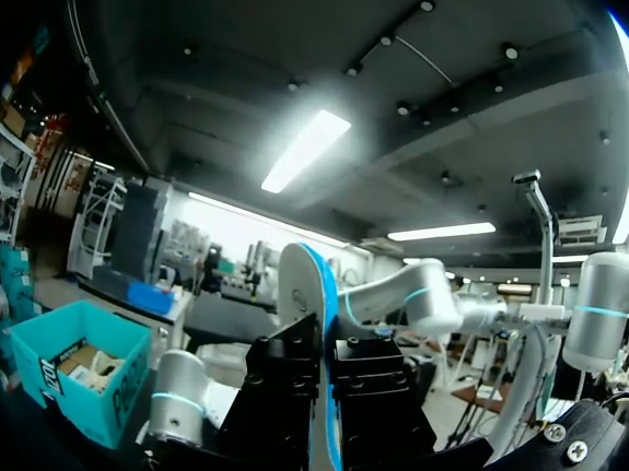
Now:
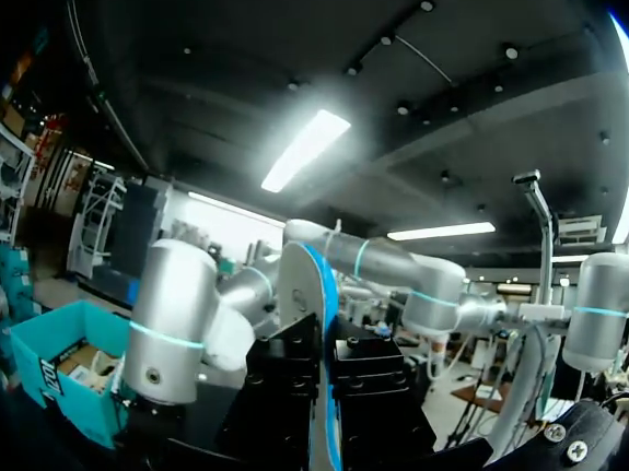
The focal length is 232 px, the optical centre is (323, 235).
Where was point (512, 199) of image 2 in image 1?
[512, 199]
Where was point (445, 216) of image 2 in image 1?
[446, 217]
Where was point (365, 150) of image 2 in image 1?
[367, 151]
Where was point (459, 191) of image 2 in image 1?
[460, 192]
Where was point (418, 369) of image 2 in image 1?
[418, 370]
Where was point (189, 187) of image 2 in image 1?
[189, 187]
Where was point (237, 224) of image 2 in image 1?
[238, 225]
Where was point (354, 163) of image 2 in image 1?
[357, 164]
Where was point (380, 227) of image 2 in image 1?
[380, 228]
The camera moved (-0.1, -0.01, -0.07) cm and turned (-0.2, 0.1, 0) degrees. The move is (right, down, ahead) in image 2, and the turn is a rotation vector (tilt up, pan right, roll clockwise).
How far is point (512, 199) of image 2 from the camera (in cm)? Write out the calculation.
Match in image 1: (512, 199)
Lens distortion: too large to triangulate
Depth by eye ≈ 270.9 cm
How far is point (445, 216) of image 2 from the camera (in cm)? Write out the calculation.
Match in image 1: (446, 217)
Lens distortion: too large to triangulate
Depth by eye ≈ 382.9 cm
